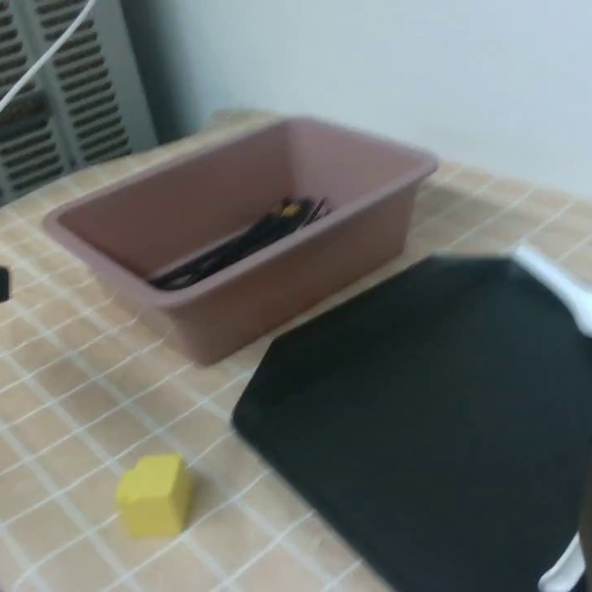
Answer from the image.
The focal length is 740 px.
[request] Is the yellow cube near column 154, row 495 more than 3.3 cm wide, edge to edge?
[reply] yes
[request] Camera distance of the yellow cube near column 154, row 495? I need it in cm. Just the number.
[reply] 47.0
